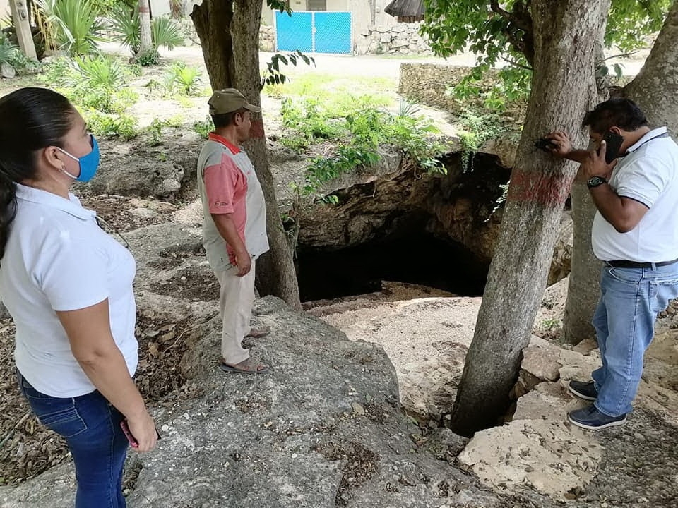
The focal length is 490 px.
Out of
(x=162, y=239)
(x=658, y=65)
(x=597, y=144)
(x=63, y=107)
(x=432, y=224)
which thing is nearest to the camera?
(x=63, y=107)

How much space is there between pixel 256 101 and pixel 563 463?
10.8 feet

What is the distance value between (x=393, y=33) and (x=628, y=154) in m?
17.7

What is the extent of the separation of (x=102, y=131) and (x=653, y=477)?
835cm

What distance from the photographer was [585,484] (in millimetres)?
2432

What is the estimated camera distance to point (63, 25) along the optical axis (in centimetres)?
1129

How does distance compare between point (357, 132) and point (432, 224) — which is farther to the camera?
point (432, 224)

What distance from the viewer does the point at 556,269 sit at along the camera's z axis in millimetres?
7840

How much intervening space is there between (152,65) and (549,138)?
12228mm

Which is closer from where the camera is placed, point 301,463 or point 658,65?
point 301,463

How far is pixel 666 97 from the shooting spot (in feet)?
10.6

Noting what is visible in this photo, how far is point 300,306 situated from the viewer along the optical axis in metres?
5.14

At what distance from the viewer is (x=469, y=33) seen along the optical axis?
4.23m

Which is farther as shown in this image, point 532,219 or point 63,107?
point 532,219

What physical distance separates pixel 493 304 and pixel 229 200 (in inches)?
73.9

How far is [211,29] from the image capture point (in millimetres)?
3912

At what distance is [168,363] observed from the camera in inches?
134

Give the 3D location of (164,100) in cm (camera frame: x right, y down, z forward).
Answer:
(-356, -313, 1000)

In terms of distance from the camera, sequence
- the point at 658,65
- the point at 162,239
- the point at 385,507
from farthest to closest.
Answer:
1. the point at 162,239
2. the point at 658,65
3. the point at 385,507

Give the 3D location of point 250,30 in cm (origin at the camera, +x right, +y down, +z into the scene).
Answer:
(-67, -168, 370)

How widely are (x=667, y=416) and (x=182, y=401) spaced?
2848mm

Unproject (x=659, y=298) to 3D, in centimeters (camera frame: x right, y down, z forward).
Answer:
(171, 24, 261)

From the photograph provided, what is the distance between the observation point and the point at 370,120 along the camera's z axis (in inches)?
352
